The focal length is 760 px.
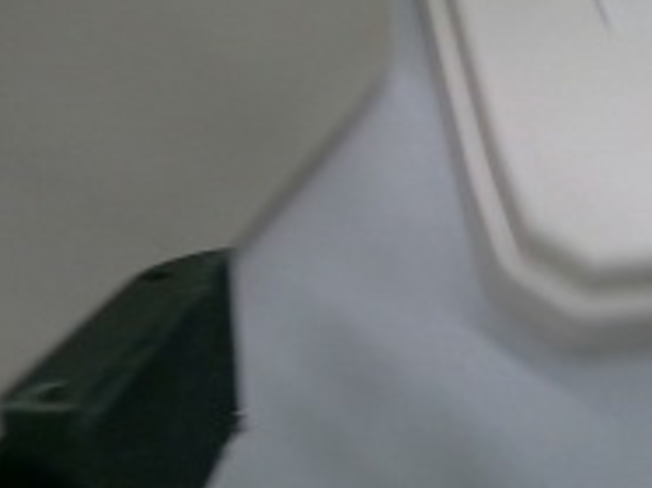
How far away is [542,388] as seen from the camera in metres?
0.150

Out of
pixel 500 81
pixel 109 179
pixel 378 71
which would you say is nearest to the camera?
pixel 109 179

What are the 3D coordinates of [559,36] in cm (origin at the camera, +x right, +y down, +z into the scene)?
(5.4, -4.8, 16.7)

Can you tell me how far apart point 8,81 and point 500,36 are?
0.336 ft

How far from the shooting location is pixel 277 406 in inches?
6.18

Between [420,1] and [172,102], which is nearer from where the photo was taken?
[172,102]

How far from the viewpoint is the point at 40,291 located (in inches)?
4.83

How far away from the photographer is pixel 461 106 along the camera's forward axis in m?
0.167

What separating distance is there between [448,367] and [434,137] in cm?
5.9

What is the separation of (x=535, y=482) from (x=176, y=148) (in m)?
0.093

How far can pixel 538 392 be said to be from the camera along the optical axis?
150 mm

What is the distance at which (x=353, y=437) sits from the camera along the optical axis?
152 mm

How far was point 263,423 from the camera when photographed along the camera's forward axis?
156mm

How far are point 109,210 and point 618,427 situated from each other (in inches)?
4.05

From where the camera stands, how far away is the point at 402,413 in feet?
0.500

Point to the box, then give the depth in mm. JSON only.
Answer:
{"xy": [22, 43], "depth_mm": 116}

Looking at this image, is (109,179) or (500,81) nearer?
(109,179)

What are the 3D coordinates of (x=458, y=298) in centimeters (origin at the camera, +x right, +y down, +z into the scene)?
(2.9, 1.2, 16.2)
